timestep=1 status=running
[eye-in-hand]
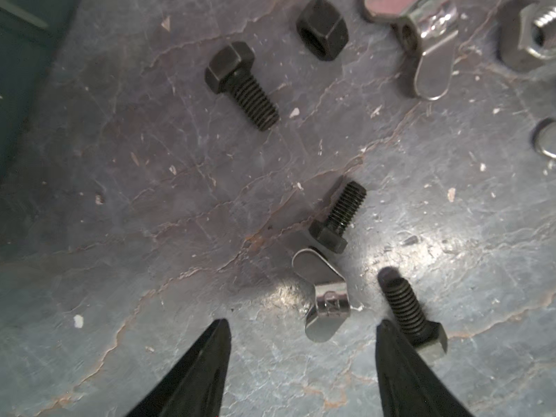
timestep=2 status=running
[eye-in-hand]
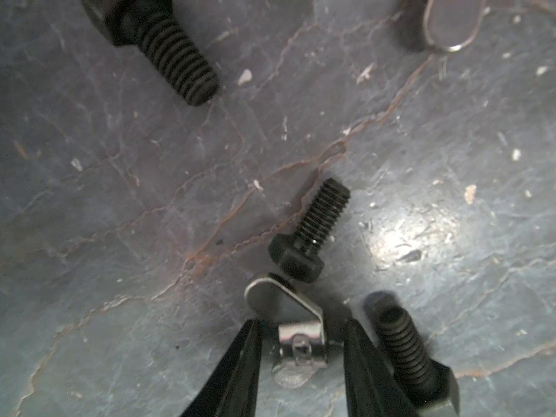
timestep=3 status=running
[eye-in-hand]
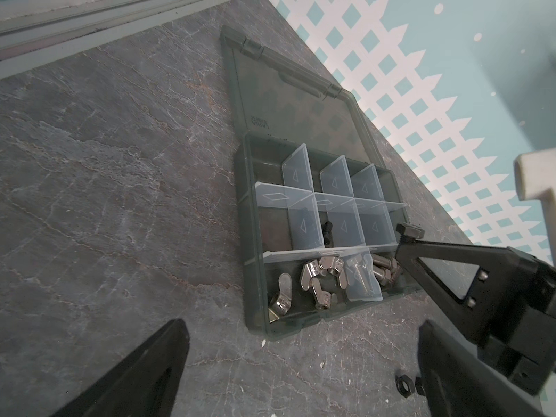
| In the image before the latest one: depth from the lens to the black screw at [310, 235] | 7.7 cm |
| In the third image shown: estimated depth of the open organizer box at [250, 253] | 23.0 cm |
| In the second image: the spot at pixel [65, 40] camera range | 8.6 cm |
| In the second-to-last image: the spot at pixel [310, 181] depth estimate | 8.5 cm |
